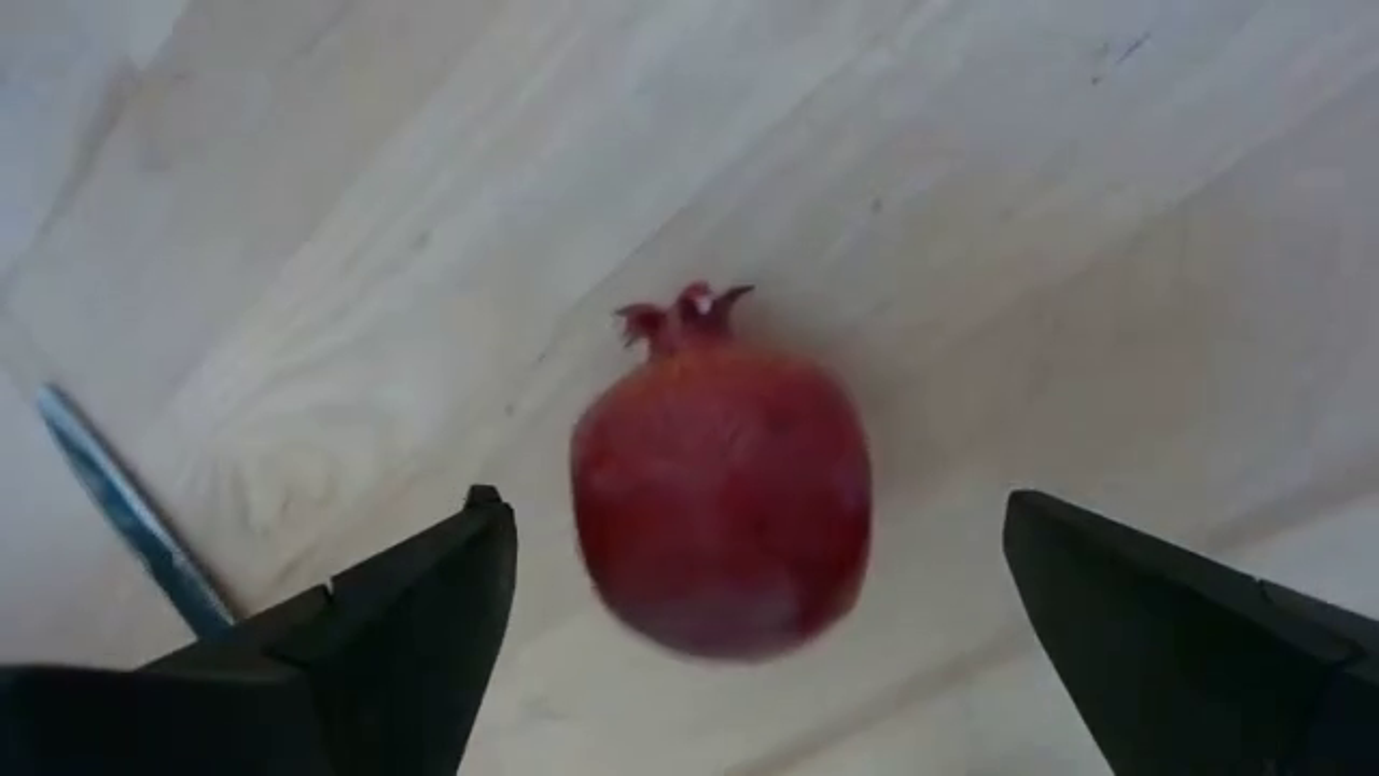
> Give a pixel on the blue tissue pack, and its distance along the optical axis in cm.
I can't spot any blue tissue pack.
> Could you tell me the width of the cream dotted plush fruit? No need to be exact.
I can't find the cream dotted plush fruit in this picture.
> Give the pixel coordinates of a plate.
I don't see any plate in this image.
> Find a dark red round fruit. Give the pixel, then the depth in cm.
(722, 464), 9 cm
